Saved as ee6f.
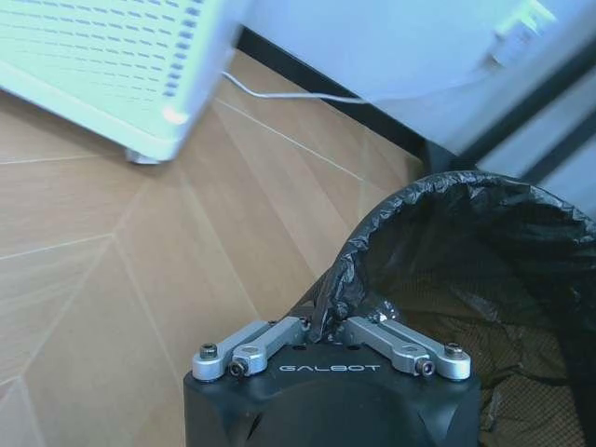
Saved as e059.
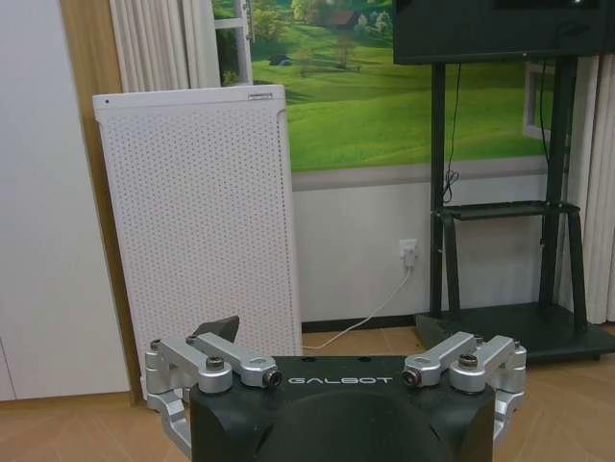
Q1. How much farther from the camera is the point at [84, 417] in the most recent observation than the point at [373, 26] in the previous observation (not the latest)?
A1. 47.0 cm

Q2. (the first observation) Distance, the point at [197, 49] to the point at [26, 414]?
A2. about 42.2 cm

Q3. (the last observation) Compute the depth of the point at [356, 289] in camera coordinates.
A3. about 178.2 cm

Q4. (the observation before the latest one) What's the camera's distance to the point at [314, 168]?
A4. about 80.8 cm

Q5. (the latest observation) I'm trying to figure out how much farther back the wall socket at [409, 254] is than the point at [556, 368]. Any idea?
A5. about 29.8 cm

